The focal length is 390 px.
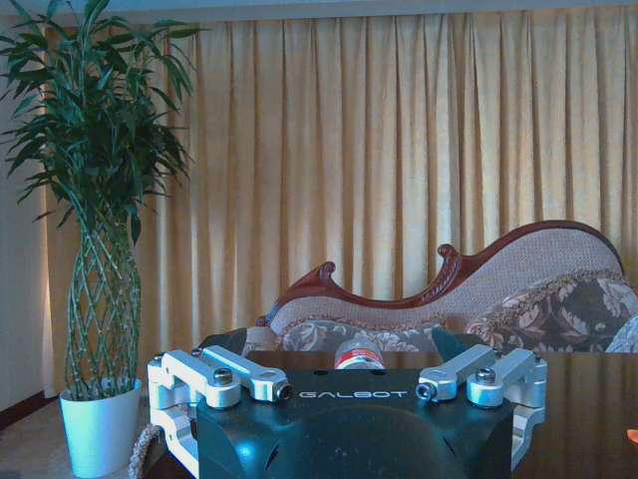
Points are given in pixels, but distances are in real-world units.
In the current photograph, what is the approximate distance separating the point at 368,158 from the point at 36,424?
2.427 meters

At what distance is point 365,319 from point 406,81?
1489 millimetres

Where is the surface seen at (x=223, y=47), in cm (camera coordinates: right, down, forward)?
(-59.9, -121.6, 241.4)

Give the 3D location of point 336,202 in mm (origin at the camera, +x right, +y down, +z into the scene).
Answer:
(95, -256, 2391)

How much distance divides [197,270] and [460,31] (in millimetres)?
2168

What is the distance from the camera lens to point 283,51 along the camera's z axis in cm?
240.0

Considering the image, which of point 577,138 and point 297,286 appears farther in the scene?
point 577,138

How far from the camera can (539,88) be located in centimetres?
235.9

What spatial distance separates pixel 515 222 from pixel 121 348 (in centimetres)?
226.2

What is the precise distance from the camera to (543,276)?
1722 mm

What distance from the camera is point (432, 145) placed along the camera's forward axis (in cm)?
235.6

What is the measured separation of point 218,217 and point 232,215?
0.289 ft

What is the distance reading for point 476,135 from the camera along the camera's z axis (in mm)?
2377

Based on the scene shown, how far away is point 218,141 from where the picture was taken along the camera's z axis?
242.2 cm

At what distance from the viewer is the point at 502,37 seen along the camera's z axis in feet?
7.757

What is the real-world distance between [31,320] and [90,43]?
166.4cm

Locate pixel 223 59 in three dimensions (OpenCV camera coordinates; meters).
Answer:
(-0.599, -1.142, 2.415)

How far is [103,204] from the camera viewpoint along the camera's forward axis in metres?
1.747

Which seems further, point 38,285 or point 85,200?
point 38,285

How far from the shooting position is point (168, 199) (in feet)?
7.969

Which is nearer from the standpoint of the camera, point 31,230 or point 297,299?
point 297,299
